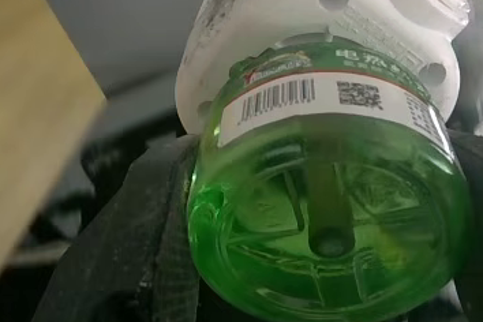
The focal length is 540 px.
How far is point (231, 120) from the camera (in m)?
0.081
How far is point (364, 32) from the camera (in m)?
0.102
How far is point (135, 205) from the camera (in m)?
0.075
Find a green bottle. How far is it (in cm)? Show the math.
Pixel: (328, 203)
Opposite edges: (189, 201), (459, 169)
Size in pixels = √((459 − 189)² + (201 − 169)²) = 272 px
Real size ≈ 3.8 cm
Depth = focal length × real size / size in pixels = 540 × 3.8 / 272 = 7.5 cm
